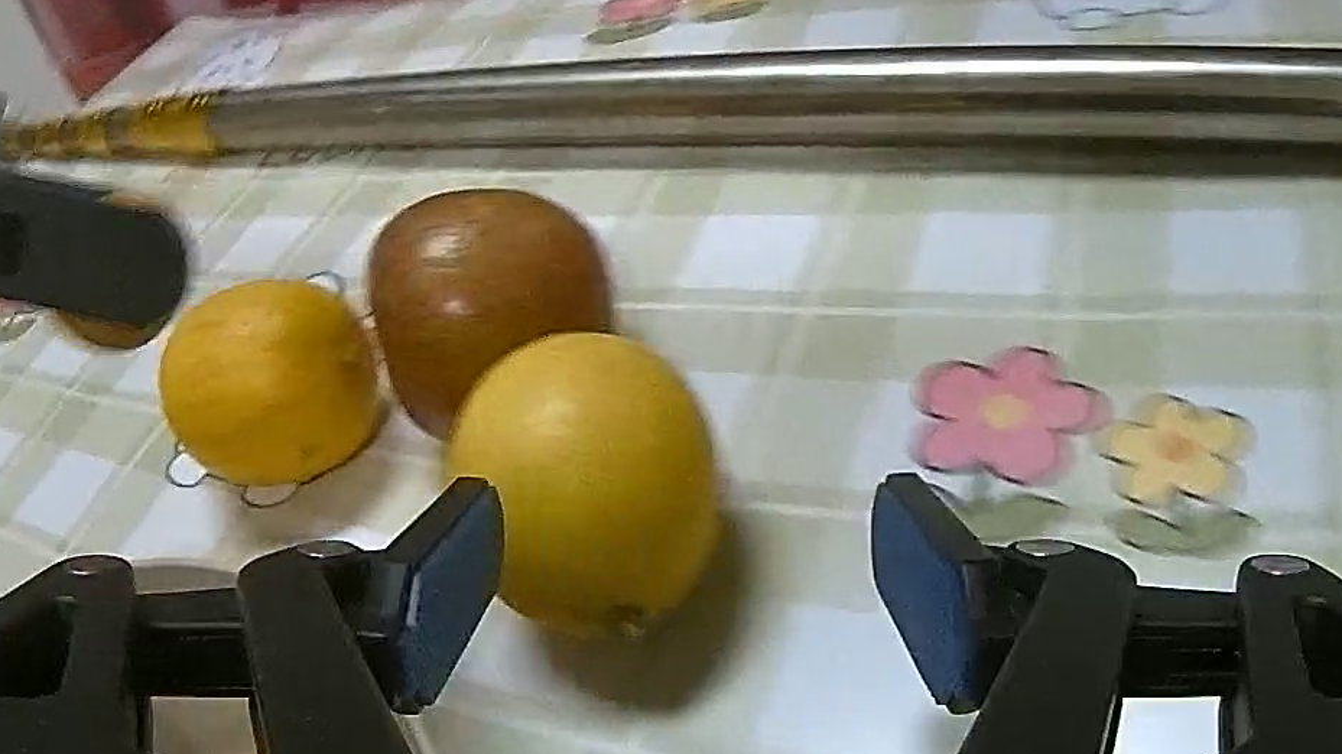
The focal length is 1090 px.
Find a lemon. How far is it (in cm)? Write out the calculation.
Pixel: (588, 432)
Opposite edges: (530, 342), (650, 618)
Size in the image = √((650 - 530)² + (618 - 342)²) = 301 px
Real size ≈ 6.0 cm
Depth = focal length × real size / size in the image = 1090 × 6.0 / 301 = 21.7 cm
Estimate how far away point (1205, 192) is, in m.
0.268
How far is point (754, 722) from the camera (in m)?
0.194
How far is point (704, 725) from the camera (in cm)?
19.6
